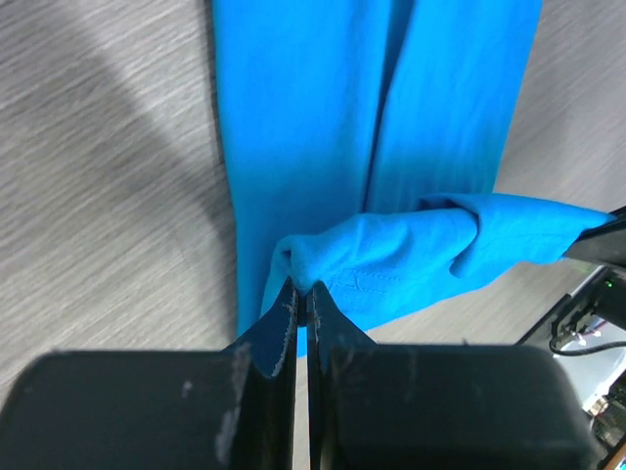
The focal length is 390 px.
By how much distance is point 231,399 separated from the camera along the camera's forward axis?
0.105ft

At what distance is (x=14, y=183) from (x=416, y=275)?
0.168m

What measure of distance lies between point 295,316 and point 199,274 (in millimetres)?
109

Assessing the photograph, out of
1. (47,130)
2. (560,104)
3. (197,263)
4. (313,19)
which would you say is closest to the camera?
(47,130)

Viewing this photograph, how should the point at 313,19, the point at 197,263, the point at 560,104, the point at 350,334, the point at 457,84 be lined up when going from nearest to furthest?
the point at 350,334 → the point at 313,19 → the point at 197,263 → the point at 457,84 → the point at 560,104

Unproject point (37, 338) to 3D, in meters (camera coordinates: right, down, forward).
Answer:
(-0.121, 0.044, 0.166)

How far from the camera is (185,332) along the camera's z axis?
20.7cm

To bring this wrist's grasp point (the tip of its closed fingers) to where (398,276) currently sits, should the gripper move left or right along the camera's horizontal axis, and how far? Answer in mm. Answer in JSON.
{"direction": "right", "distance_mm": 42}

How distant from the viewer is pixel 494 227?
0.199 metres

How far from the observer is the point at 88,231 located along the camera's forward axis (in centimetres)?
16.0

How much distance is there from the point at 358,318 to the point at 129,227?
0.111m

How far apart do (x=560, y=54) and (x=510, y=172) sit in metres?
0.092

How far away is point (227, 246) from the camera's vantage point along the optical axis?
199 millimetres

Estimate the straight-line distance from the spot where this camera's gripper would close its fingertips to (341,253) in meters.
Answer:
0.019

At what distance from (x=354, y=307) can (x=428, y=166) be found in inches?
4.74

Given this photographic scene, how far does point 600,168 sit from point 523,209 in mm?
276

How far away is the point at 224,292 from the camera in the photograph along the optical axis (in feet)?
0.688

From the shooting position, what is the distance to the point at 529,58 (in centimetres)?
26.6

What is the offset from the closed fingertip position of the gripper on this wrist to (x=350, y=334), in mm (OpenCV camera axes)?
(12, 5, -59)

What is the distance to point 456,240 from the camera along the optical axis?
0.617ft

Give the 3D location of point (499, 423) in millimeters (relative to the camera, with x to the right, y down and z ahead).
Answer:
(15, 15, 30)

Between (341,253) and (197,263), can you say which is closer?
(341,253)

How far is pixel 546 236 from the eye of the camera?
0.229m

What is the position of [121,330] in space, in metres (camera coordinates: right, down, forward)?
(-0.094, 0.046, 0.186)

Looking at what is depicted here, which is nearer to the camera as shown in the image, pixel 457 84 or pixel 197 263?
pixel 197 263

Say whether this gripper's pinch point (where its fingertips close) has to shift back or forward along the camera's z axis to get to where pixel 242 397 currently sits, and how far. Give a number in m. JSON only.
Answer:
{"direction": "back", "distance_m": 0.115}

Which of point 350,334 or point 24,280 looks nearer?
point 350,334
